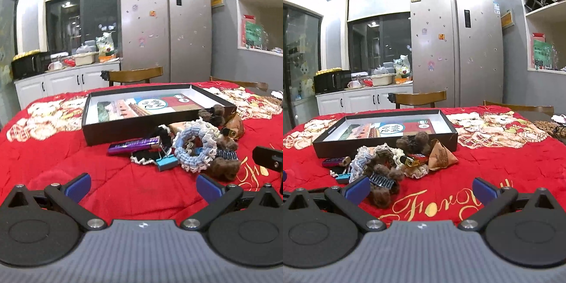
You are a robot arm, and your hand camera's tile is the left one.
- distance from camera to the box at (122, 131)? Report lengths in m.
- 0.27 m
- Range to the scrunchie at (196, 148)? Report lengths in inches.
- 9 in
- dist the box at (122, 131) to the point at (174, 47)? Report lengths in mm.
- 1398 mm
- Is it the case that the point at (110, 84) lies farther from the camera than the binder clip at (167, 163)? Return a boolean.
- True
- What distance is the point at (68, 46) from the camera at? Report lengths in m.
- 1.79 m
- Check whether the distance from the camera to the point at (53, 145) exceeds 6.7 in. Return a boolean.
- True
